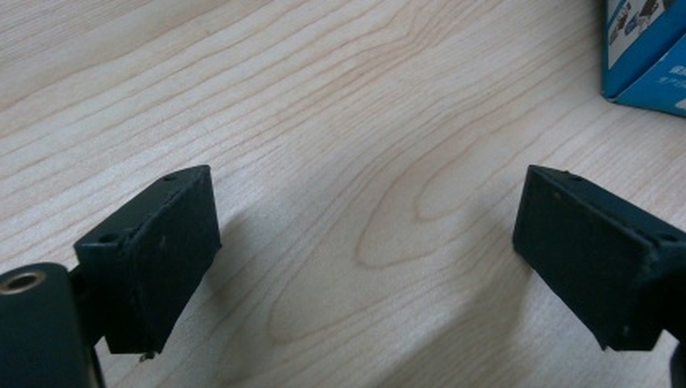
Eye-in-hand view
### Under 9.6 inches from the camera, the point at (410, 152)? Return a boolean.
true

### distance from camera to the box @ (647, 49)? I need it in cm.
10.2 centimeters

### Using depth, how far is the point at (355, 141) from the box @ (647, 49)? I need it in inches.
3.5 inches

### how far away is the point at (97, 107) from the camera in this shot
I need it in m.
0.118 meters

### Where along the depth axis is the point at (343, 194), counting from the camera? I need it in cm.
10.5 centimeters

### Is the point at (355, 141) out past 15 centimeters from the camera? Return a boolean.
false

